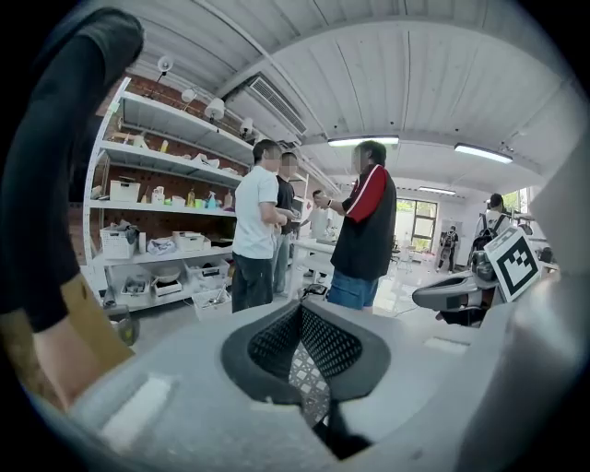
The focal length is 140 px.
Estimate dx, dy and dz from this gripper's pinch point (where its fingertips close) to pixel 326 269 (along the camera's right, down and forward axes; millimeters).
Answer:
(309, 330, 1269)

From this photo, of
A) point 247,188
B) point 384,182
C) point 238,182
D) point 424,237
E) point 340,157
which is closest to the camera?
point 384,182

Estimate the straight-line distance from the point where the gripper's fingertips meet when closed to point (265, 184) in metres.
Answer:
0.788

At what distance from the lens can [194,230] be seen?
161.6 centimetres

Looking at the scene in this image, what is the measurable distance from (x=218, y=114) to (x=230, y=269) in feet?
5.989

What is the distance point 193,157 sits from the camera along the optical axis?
55.15 inches

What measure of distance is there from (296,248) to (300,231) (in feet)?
4.672

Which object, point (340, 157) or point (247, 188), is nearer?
point (247, 188)

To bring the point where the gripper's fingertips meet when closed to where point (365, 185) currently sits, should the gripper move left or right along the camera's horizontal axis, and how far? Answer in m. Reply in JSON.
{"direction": "right", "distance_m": 0.374}

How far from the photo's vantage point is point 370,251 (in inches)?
28.62

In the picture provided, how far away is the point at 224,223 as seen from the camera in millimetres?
1881

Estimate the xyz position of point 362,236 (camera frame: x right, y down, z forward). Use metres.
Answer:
(0.380, 0.024, 0.746)

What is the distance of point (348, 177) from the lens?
14.005 ft

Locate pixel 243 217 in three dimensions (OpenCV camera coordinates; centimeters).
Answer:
(-33.9, -9.9, 87.3)

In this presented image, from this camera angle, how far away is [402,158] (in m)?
2.664

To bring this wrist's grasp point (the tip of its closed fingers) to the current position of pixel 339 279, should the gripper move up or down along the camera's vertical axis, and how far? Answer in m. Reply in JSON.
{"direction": "down", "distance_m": 0.243}

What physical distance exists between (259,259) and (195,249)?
0.799 meters

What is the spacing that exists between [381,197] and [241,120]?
226.2 centimetres

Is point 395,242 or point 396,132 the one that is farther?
point 395,242

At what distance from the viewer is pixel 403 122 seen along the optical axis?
155.0cm

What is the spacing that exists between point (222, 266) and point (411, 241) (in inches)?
253.08

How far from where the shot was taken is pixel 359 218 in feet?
2.361

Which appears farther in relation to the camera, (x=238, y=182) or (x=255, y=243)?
(x=238, y=182)

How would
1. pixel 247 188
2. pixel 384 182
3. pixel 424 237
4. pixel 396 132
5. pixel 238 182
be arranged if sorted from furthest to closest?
1. pixel 424 237
2. pixel 396 132
3. pixel 238 182
4. pixel 247 188
5. pixel 384 182

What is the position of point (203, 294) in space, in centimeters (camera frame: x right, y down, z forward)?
(-90.3, 61.0, 114.7)

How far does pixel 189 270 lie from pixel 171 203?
25.57 inches

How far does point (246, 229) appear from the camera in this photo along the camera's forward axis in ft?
2.859
